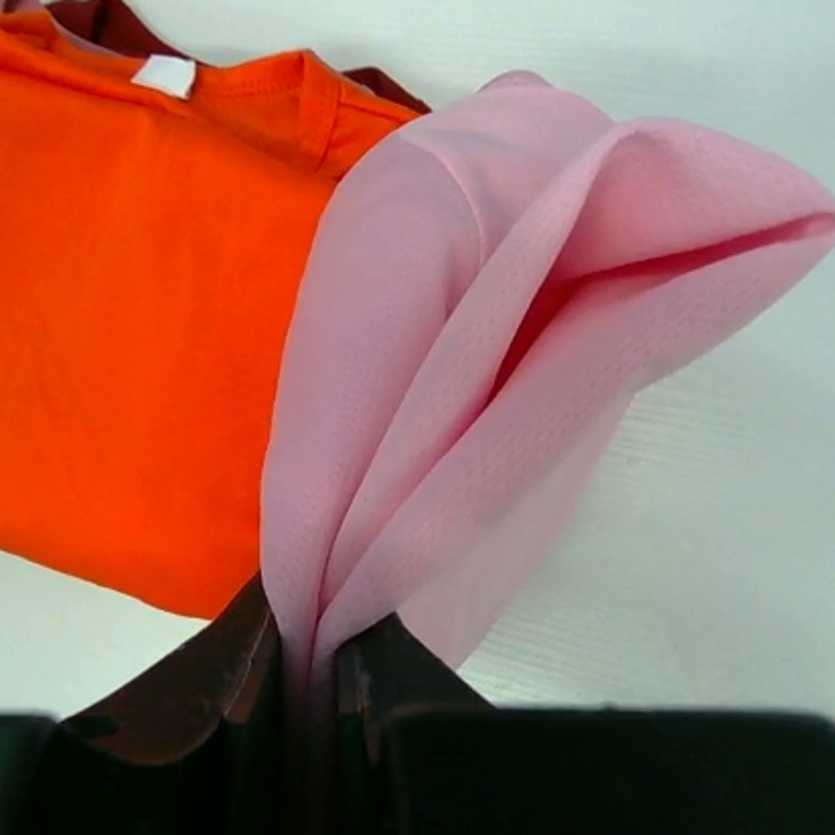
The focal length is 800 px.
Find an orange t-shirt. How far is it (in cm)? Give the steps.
Location: (71, 416)
Endpoints: (12, 551), (170, 98)
Apparent size = sqrt((170 - 12)^2 + (551 - 98)^2) = 480 px
Real size: about 19.4 cm
Distance from the camera = focal length * real size / apparent size = 800 * 19.4 / 480 = 32.3 cm
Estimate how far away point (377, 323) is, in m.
0.14
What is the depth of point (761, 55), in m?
0.32
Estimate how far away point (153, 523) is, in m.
0.31
